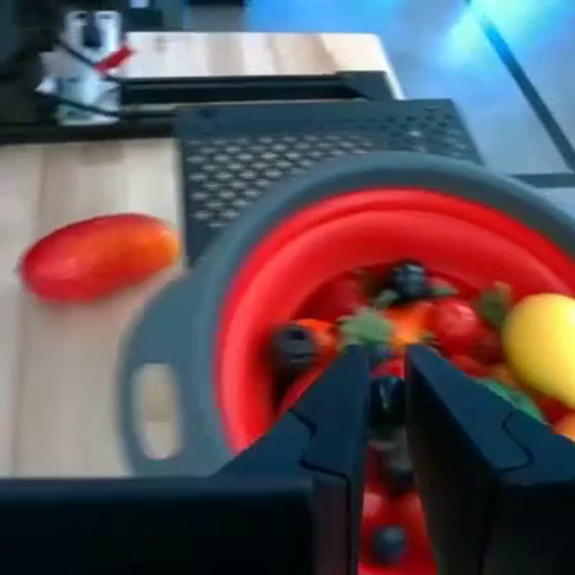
- Depth comparison between the small red fruit at pixel (104, 253) and the dark round fruit at pixel (406, 280): which is farther? Format: JSON
- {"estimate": "small red fruit"}
- Before I do anything, I need to know how wide the dark round fruit at pixel (406, 280) is. (in metres) Format: JSON
- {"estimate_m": 0.020}
